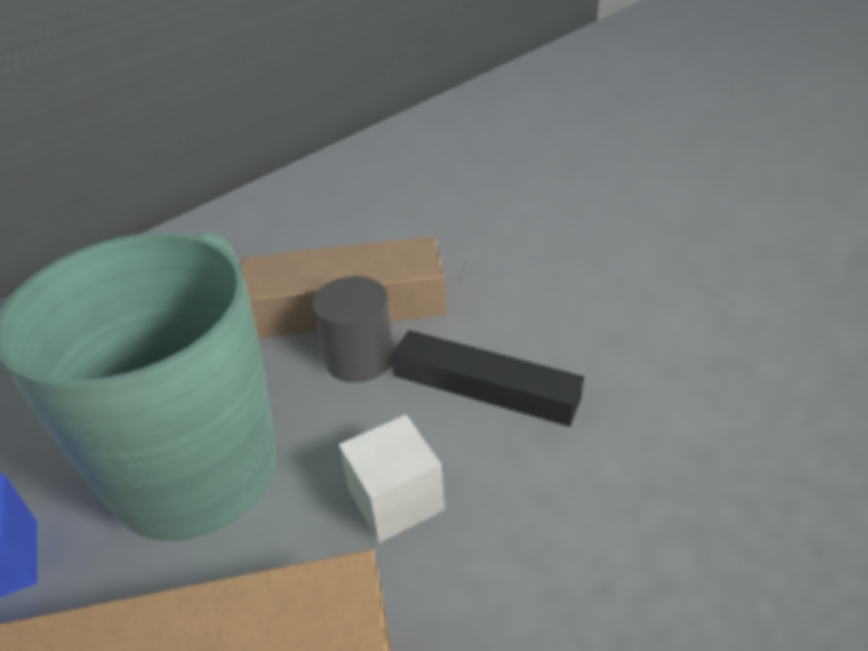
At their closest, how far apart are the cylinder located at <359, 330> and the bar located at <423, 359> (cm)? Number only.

0.4

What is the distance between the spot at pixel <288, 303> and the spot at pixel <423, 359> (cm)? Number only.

7.8

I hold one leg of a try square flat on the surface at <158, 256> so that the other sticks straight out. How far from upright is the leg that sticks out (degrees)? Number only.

89

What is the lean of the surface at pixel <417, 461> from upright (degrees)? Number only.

89

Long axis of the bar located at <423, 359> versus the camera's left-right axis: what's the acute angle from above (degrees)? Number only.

24

